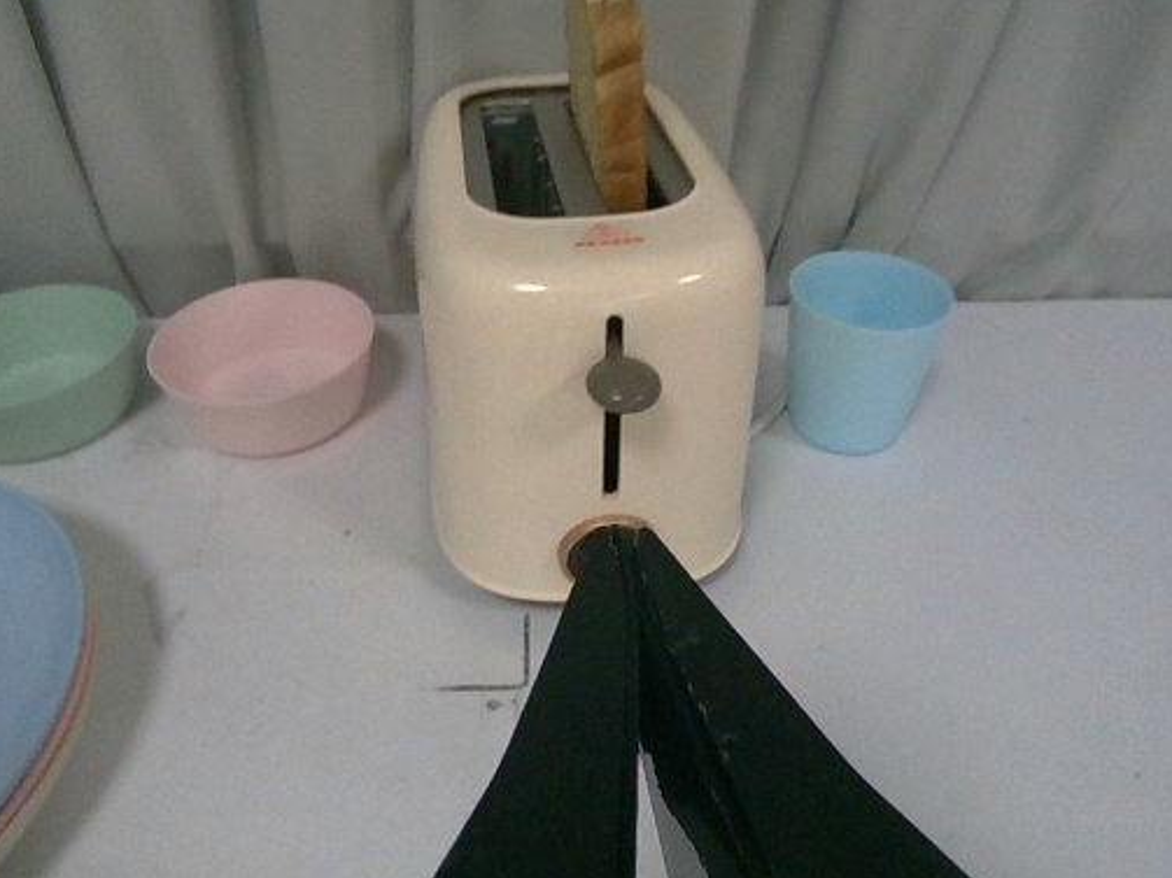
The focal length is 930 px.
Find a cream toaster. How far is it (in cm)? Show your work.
Pixel: (590, 338)
Edges: (424, 346), (758, 323)
Size in pixels = √((758 − 424)² + (346 − 323)²) = 335 px
True size ≈ 12.1 cm
Depth = focal length × true size ÷ size in pixels = 930 × 12.1 ÷ 335 = 33.6 cm
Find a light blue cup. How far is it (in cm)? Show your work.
Pixel: (900, 299)
Edges: (865, 453), (872, 253)
Size in pixels = √((872 − 865)² + (453 − 253)²) = 200 px
True size ≈ 10.3 cm
Depth = focal length × true size ÷ size in pixels = 930 × 10.3 ÷ 200 = 47.9 cm
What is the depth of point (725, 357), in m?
0.33
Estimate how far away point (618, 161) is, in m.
0.36
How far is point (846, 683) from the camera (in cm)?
35.9
